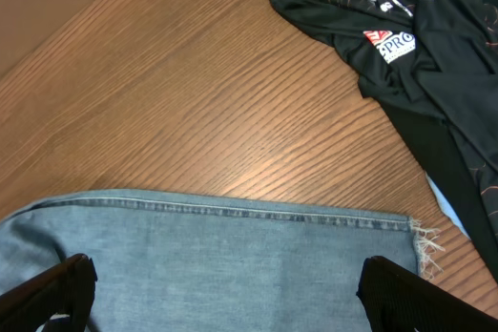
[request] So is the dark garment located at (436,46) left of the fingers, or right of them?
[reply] right
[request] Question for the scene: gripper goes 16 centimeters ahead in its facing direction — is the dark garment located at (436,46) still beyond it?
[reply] yes
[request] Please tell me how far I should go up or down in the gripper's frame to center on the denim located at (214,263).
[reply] down 20.0 centimeters
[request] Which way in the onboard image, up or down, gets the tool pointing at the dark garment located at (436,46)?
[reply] up
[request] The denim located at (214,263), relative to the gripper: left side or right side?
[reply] left
